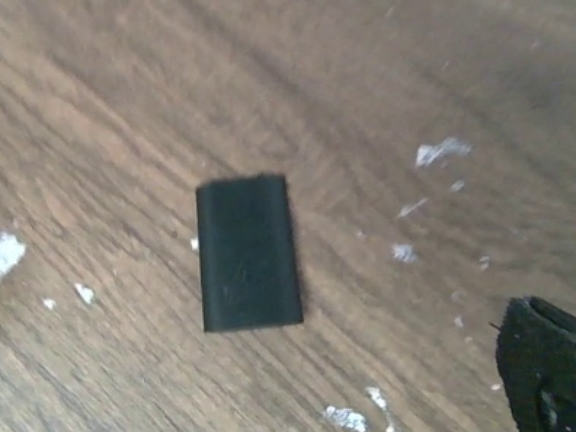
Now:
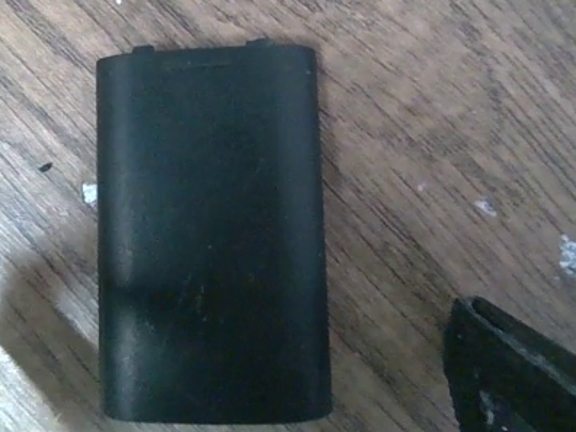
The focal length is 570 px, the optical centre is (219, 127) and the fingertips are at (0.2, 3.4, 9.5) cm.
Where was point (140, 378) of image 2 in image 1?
[220, 312]
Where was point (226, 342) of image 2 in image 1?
[255, 292]
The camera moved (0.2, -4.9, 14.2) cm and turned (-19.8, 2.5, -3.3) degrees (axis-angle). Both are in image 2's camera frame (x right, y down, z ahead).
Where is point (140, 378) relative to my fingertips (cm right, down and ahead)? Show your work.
Match in image 1: (220, 312)
Lens distortion: small
Corrected for the turn = (220, 312) rotated by (19.8, -2.5, 3.3) degrees = (191, 108)
Parallax in y = 108 - 378 = -270 px
Pixels from centre = 108 - 127 = -19 px
Depth = (focal length * move down - pixels from centre * move ahead) / parallax = (570 * (-4.9) - (-19) * 14.2) / (-270) = (-2793 - (-269.8)) / (-270) = -2523.2 / (-270) = 9.3 cm
Right of the camera = (x - centre x) * depth / focal length = (140 - 219) * 9.3 / 570 = -1.3 cm
Down from the camera = (y - centre y) * depth / focal length = (378 - 127) * 9.3 / 570 = 4.1 cm
From the fingertips = (right, down, depth) - fingertips = (-1.3, 4.1, 9.3) - (0.2, 3.4, 9.5) = (-1.5, 0.7, -0.2) cm
Between the fingers? yes
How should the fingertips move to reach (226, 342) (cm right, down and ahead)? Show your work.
Match in image 1: (255, 292)
Lens distortion: small
Corrected for the turn = (255, 292) rotated by (19.8, -2.5, 3.3) degrees = (225, 92)
Parallax in y = 92 - 342 = -250 px
Pixels from centre = 92 - 127 = -35 px
Depth = (focal length * move down - pixels from centre * move ahead) / parallax = (570 * (-4.9) - (-35) * 14.2) / (-250) = (-2793 - (-497)) / (-250) = -2296 / (-250) = 9.2 cm
Right of the camera = (x - centre x) * depth / focal length = (226 - 219) * 9.2 / 570 = 0.1 cm
Down from the camera = (y - centre y) * depth / focal length = (342 - 127) * 9.2 / 570 = 3.5 cm
From the fingertips = (right, down, depth) - fingertips = (0.1, 3.5, 9.2) - (0.2, 3.4, 9.5) = (-0.1, 0.1, -0.3) cm
Between the fingers? yes
